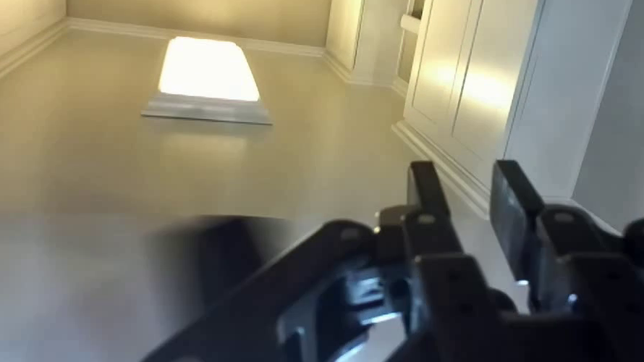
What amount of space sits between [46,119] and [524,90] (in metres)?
2.03

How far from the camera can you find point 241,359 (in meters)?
0.09

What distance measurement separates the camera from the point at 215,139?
2.47m

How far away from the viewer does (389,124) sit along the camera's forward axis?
3.08m

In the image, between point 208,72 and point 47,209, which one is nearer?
point 47,209

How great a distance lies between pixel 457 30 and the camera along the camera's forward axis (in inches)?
91.20

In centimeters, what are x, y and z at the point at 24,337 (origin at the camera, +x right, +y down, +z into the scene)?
(-62.6, 32.9, 121.2)

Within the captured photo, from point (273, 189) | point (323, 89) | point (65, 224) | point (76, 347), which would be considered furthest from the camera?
point (323, 89)

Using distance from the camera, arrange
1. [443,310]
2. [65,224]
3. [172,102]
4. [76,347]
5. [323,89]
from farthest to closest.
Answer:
[323,89], [172,102], [65,224], [76,347], [443,310]

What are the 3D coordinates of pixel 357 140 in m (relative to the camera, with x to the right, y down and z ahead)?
(0.187, -0.208, 2.722)

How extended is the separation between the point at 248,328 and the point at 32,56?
3790 millimetres

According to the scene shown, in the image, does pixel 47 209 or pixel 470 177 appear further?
pixel 470 177

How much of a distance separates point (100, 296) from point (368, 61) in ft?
9.68

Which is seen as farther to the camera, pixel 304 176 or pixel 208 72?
pixel 208 72

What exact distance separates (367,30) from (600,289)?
12.753 ft

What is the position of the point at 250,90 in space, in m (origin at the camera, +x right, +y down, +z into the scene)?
(-0.398, -0.506, 2.992)

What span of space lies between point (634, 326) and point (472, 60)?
87.86 inches

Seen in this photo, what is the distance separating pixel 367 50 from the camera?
387.9 cm

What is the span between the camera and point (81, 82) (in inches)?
118.10

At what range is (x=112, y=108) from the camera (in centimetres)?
268.4

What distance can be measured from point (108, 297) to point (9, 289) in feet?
0.73

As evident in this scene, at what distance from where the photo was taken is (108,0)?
4.10 metres

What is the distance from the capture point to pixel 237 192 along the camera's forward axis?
2.00m
